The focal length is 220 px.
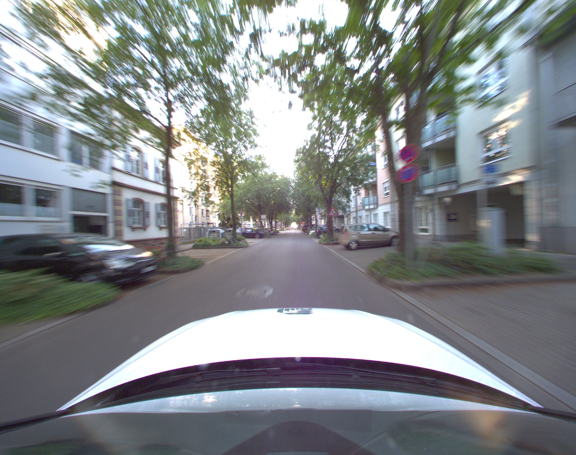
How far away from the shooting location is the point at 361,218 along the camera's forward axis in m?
29.9

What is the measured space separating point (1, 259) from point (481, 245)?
13249 mm

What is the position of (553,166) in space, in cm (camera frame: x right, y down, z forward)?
(896, -200, 737)

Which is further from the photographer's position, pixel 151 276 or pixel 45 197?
pixel 45 197

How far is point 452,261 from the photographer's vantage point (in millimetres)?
5317

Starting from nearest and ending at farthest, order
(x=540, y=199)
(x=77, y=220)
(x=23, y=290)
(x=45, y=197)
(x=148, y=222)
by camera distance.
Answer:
(x=23, y=290) → (x=540, y=199) → (x=45, y=197) → (x=77, y=220) → (x=148, y=222)

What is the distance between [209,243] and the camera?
59.8ft

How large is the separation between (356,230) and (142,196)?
15080 mm

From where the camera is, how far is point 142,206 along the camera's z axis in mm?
15624

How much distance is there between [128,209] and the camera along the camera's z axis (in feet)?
46.3

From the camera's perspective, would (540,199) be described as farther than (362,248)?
No

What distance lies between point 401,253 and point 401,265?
1.50 feet

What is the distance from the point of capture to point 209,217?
4920 centimetres

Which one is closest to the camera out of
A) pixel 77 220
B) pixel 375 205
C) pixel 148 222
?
pixel 77 220

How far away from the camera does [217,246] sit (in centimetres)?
1807

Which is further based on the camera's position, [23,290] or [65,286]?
[65,286]

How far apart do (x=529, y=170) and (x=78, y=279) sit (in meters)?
15.1

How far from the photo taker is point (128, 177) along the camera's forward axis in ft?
46.9

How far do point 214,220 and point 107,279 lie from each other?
159ft

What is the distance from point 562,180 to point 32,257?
52.5ft

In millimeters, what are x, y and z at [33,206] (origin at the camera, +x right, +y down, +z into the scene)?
(-10962, -846, 9154)

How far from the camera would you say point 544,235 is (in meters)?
7.72

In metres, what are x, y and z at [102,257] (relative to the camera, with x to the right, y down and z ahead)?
(-5.02, 0.81, 5.71)
